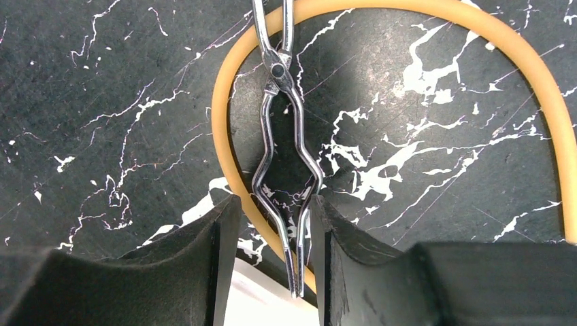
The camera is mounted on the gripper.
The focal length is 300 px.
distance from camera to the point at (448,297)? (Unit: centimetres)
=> It's 3.0 centimetres away.
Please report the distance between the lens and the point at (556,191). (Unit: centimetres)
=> Maybe 13.8 centimetres.
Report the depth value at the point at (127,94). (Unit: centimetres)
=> Its depth is about 14.7 centimetres.
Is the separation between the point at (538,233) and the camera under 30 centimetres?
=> Yes.
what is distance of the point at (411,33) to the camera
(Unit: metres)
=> Approximately 0.120 metres.
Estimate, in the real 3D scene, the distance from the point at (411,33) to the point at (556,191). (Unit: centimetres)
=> I get 10.2 centimetres.
